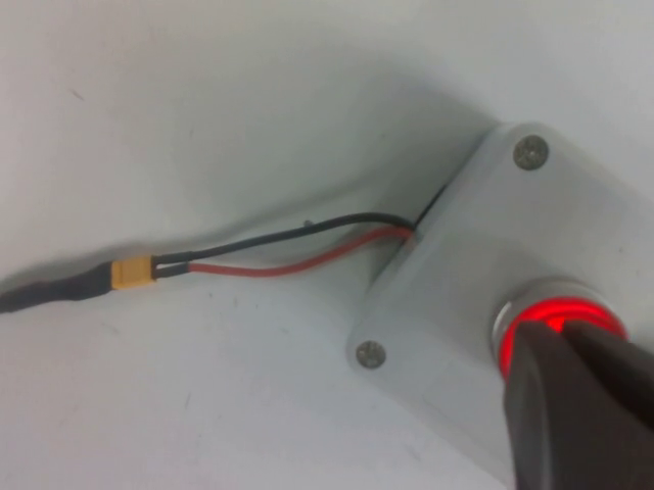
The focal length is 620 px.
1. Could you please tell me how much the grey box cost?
I'm afraid the photo can't tell me what the box cost.
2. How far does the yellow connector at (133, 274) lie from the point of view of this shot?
Looks like 22.8 centimetres.
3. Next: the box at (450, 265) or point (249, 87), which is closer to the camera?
The box at (450, 265).
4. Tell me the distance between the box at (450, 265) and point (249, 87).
That's roughly 10.7 centimetres.
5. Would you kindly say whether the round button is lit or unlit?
It is lit.
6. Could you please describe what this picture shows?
A grey box with screws in its corners and a glowing red button sits on a pale surface, with a black and a red wire running from its side to a yellow connector, and a dark gripper finger is at the lower right.
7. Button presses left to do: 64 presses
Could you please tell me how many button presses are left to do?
There are 64 presses left to do.
